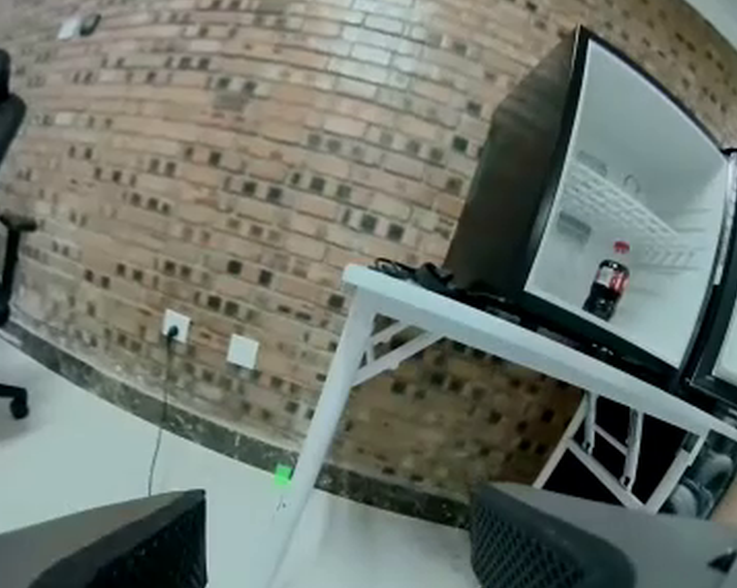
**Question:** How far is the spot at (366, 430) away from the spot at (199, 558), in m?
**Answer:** 0.934

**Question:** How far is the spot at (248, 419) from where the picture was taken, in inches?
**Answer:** 36.6

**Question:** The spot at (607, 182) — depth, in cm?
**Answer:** 42.8

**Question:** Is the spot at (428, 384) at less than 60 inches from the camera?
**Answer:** Yes

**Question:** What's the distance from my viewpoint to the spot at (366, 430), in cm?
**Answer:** 92.9

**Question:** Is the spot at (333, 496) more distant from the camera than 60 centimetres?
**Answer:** Yes

